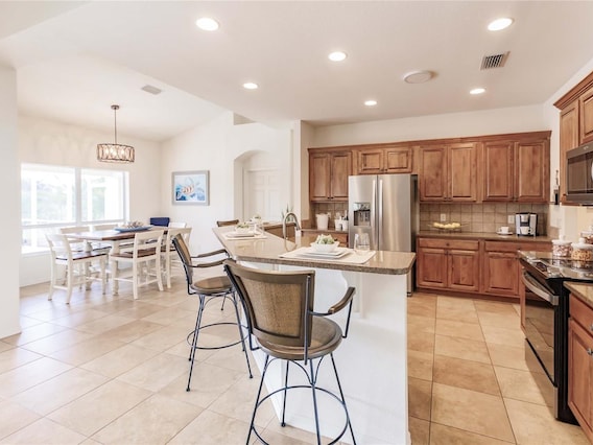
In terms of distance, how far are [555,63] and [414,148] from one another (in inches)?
76.6

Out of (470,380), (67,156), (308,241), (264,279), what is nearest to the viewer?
(264,279)

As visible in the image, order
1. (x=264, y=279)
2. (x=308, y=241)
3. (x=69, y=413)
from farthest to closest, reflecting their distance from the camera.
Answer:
(x=308, y=241), (x=69, y=413), (x=264, y=279)

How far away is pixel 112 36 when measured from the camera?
103 inches

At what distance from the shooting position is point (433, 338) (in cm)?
332

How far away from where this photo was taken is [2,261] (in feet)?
10.8

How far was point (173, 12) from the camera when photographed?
2.32 metres

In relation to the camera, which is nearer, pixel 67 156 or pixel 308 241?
pixel 308 241

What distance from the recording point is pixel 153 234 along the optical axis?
496 cm

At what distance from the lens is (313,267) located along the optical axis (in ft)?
6.24

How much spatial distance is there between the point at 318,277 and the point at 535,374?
77.0 inches

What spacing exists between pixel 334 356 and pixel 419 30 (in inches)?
96.4

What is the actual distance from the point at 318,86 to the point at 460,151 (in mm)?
2309

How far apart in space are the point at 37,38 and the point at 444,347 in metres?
4.35

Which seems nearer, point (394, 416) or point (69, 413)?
point (394, 416)

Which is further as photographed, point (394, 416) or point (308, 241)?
point (308, 241)

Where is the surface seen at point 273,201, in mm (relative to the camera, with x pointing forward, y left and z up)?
(6685, 463, 424)

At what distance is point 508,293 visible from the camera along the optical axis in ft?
14.2

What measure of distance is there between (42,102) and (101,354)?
13.9 ft

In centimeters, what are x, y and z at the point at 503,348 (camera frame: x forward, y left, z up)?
(310, -190, -115)

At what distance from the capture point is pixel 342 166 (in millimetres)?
5419

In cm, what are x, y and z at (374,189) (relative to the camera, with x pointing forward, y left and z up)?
(482, -111, 47)

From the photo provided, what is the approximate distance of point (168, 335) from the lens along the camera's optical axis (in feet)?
11.1
